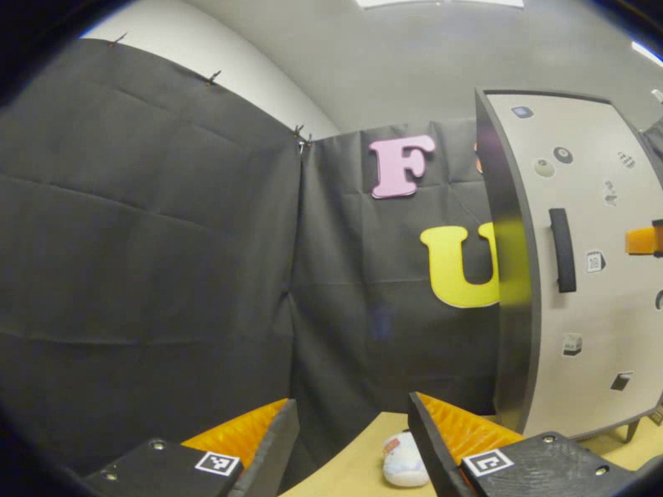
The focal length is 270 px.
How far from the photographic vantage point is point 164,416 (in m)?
0.489

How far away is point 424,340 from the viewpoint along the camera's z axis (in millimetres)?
835

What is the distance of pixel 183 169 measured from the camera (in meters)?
0.748

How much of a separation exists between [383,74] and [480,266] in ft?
7.607

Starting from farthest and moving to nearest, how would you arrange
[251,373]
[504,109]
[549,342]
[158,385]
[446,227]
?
1. [446,227]
2. [251,373]
3. [158,385]
4. [504,109]
5. [549,342]

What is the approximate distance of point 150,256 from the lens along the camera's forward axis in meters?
0.618

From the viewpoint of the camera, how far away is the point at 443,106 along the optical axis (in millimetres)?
2345

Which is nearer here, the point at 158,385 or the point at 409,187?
the point at 158,385

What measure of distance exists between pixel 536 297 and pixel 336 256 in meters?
0.801

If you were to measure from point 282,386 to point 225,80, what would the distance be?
2.016m

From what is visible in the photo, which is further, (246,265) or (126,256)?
(246,265)

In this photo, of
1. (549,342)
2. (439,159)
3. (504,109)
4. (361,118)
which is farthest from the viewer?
(361,118)

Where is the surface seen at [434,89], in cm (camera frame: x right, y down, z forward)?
(98.4, -184.8, 210.0)

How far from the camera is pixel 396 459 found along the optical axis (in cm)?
38.5

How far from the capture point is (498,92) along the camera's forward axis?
45.1cm

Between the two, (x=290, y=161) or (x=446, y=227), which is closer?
(x=446, y=227)

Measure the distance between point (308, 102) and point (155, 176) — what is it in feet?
7.647

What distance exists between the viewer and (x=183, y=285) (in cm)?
69.4

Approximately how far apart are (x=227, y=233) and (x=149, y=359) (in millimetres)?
536

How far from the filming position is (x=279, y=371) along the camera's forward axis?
92.1cm

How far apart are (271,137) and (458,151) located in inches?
34.35

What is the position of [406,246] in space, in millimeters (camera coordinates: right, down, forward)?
(279, -9, 974)

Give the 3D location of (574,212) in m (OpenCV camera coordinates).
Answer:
(0.405, -0.079, 0.308)
